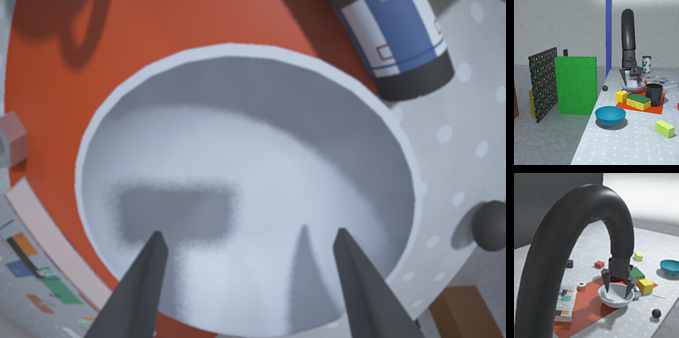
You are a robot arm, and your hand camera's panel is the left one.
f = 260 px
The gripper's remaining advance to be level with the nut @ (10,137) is 4 cm.
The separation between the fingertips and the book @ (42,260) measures 16 cm.
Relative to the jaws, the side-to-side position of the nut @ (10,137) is 14 cm left.
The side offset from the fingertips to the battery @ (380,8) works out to 4 cm right.
